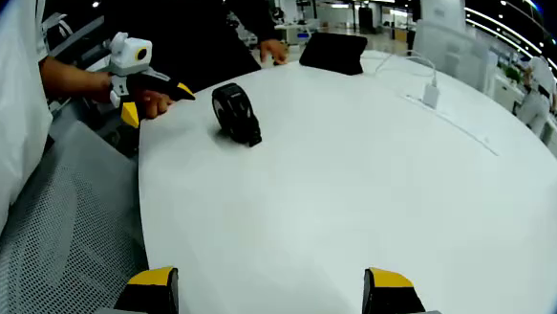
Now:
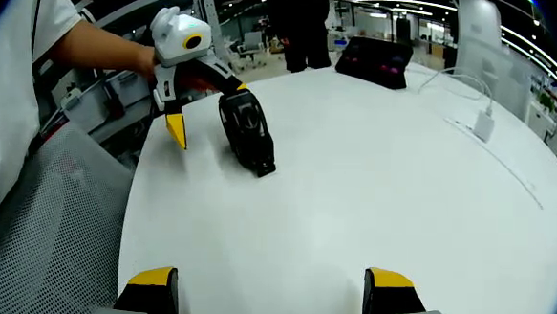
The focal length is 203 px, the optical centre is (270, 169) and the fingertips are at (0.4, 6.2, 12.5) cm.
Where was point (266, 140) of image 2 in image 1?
[252, 120]
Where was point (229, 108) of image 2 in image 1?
[224, 98]
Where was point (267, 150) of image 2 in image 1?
[253, 127]
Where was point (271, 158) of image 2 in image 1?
[257, 132]
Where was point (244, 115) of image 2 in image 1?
[236, 102]
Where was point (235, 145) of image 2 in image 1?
[229, 127]
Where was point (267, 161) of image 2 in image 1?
[255, 134]
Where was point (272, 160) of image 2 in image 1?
[259, 133]
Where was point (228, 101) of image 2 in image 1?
[223, 92]
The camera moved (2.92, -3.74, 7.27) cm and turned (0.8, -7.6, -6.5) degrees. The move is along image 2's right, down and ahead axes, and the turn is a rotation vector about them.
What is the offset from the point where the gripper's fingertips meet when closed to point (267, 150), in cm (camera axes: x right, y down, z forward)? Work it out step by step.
Match in image 1: (253, 127)
Lens distortion: small
With the camera's turn undone = (253, 127) rotated by (-0.8, 7.6, 6.5) degrees = (285, 130)
Parallax in y = 130 - 150 = -20 px
Pixels from centre = 130 - 169 = -39 px
Depth = (focal length × move down - pixels from centre × move ahead) / parallax = (203 × (-3.74) - (-39) × 7.27) / (-20) = (-759.22 - (-283.53)) / (-20) = -475.69 / (-20) = 23.8 cm
Right of the camera = (x - centre x) × depth / focal length = (267 - 270) × 23.8 / 203 = -0.4 cm
Down from the camera = (y - centre y) × depth / focal length = (150 - 169) × 23.8 / 203 = -2.2 cm
From the fingertips = (right, down, depth) - fingertips = (-0.4, -2.2, 23.8) - (0.4, 6.2, 12.5) = (-0.8, -8.4, 11.3) cm
Between the fingers? no
